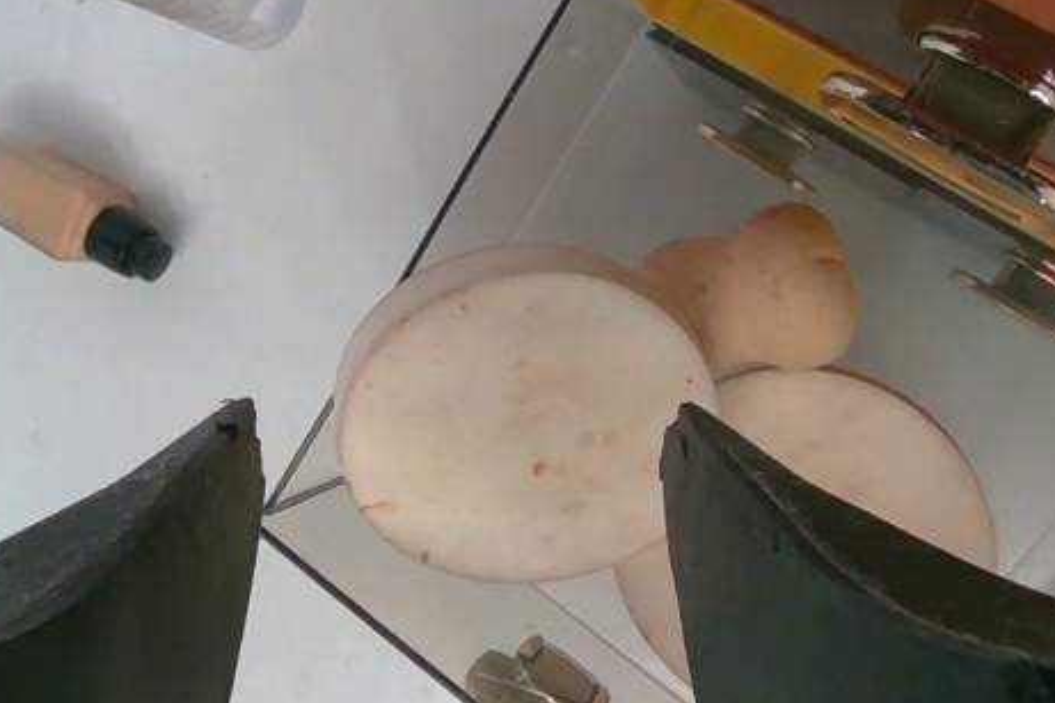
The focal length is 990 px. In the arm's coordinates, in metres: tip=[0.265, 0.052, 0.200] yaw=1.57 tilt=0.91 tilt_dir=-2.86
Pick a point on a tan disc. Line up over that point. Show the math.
Tan disc: at (522, 374)
Going straight down, the gripper lands at: (571, 377)
Error right in the picture ≈ -0.010 m
Error up in the picture ≈ 0.000 m
Picture right, in the arm's axes = (cos(yaw), sin(yaw)) = (cos(1.57), sin(1.57)) = (0.001, 1.000)
Picture up, in the arm's axes = (-sin(yaw), cos(yaw)) = (-1.000, 0.001)
Move = error right · picture right + error up · picture up = -0.010 · (0.001, 1.000) + 0.000 · (-1.000, 0.001) = (0.000, -0.010) m
Goal = tip + move = (0.265, 0.052) + (0.000, -0.010) = (0.265, 0.042) m
Distance to move = √(0.000² + (-0.010)²) = 0.010 m
Lined up before moving (within 0.02 m)? 0.010 < 0.02, so yes
